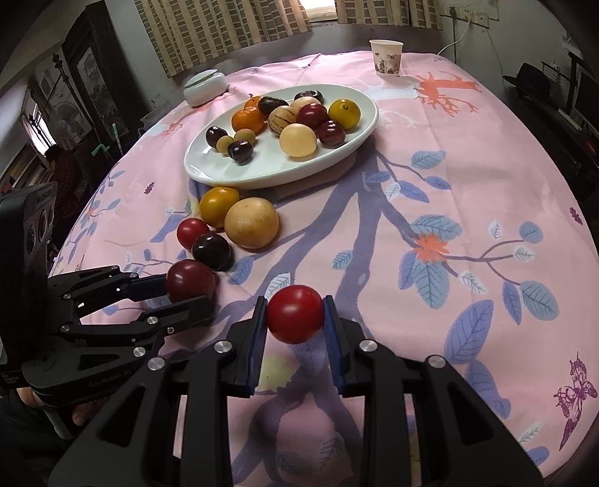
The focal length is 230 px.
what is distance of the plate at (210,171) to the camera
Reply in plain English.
The plate at (210,171) has a depth from the camera of 26.8 centimeters.

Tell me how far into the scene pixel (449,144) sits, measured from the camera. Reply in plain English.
From where the picture was taken, pixel (449,144) is about 20.0 centimeters away.

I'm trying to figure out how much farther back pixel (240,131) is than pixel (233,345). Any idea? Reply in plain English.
With pixel (233,345) set to zero depth, pixel (240,131) sits at 19.1 centimeters.

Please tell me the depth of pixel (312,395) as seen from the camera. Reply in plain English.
From the viewpoint of this photo, pixel (312,395) is 11.4 centimeters away.

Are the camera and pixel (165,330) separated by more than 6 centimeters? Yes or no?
Yes

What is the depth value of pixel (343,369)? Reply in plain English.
The distance between the camera and pixel (343,369) comes out to 6.7 centimeters.

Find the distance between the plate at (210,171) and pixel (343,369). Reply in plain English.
A string stretched from the plate at (210,171) to pixel (343,369) would measure 27.2 centimeters.

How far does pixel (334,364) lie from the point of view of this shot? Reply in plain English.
Looking through the camera, pixel (334,364) is about 7.6 centimeters away.

